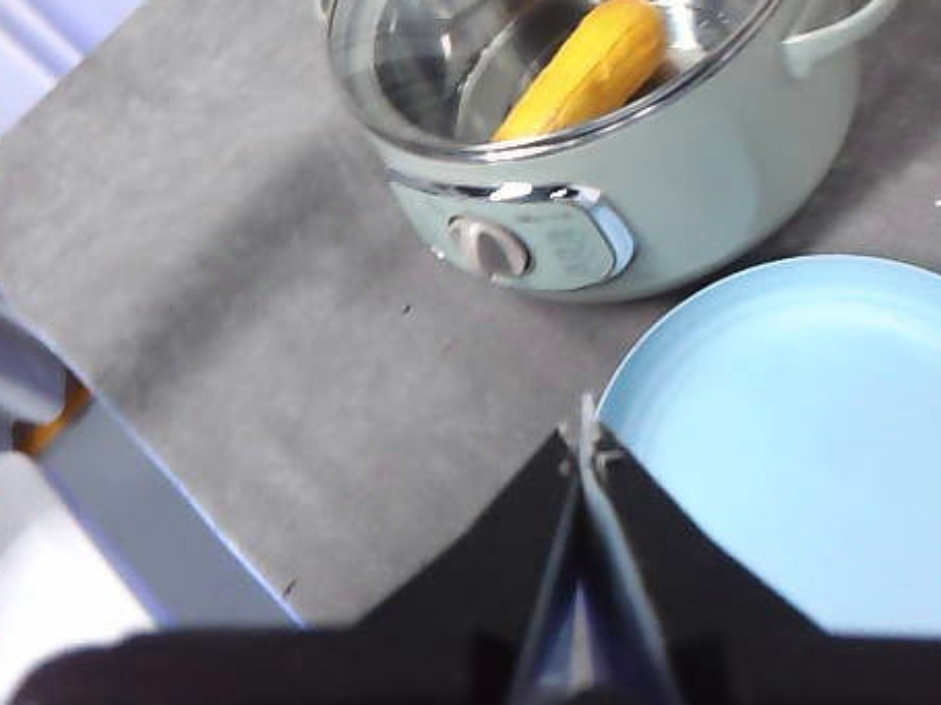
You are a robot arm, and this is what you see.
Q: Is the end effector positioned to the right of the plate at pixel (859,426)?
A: no
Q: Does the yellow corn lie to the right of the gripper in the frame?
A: yes
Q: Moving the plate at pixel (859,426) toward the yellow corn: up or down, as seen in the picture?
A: up
